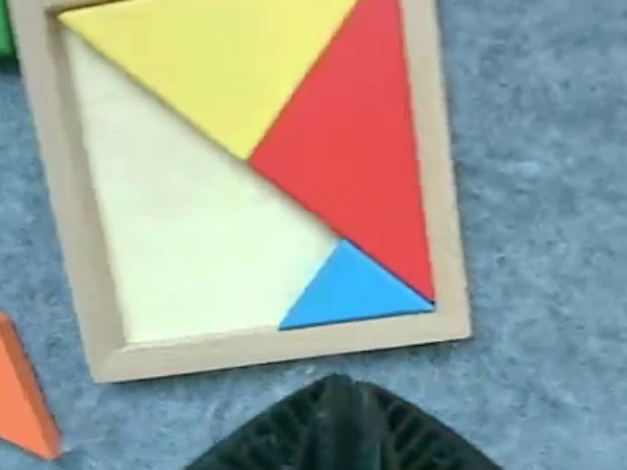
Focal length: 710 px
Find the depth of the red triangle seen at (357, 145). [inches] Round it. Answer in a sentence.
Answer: The camera sees the red triangle seen at (357, 145) at a depth of 8 in.
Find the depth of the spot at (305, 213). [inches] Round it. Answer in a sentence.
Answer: The camera sees the spot at (305, 213) at a depth of 9 in.
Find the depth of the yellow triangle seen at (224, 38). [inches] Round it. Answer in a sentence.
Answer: The camera sees the yellow triangle seen at (224, 38) at a depth of 8 in.
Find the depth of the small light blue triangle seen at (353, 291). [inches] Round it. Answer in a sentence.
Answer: The camera sees the small light blue triangle seen at (353, 291) at a depth of 8 in.
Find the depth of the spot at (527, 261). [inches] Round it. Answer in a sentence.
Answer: The camera sees the spot at (527, 261) at a depth of 8 in.
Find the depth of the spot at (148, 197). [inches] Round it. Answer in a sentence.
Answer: The camera sees the spot at (148, 197) at a depth of 9 in.
